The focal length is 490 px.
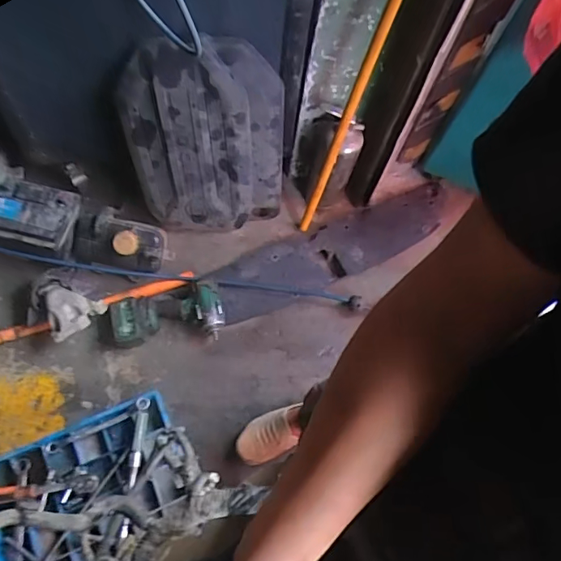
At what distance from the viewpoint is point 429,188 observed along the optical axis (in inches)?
66.39

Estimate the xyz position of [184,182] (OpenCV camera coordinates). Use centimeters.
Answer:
(-26.1, -26.7, 133.8)

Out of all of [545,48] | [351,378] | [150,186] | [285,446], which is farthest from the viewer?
[150,186]

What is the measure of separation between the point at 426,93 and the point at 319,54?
0.330 metres

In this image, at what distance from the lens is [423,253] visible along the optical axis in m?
1.576

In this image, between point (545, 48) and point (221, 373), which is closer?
point (545, 48)

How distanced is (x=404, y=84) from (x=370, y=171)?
35.4 centimetres

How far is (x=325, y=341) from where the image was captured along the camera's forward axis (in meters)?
1.416

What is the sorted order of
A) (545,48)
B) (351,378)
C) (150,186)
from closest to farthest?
(351,378) < (545,48) < (150,186)

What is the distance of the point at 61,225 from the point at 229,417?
68.4cm

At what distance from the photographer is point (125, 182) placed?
4.734 ft

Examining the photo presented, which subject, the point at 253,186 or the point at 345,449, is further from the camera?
the point at 253,186

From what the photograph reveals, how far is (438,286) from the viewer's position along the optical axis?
339mm

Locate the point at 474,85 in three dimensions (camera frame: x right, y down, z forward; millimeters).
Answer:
(526, -528, 1335)

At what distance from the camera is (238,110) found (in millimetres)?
1148

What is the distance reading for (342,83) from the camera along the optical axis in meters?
1.265

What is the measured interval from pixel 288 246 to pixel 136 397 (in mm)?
610

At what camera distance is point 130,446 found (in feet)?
4.099

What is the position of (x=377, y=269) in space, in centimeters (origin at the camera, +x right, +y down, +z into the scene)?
(30.0, -3.4, 152.6)

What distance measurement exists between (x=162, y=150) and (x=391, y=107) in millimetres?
605

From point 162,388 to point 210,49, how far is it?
85.0 centimetres

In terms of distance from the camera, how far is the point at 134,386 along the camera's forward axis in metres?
1.339

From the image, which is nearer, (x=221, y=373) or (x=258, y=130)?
(x=258, y=130)
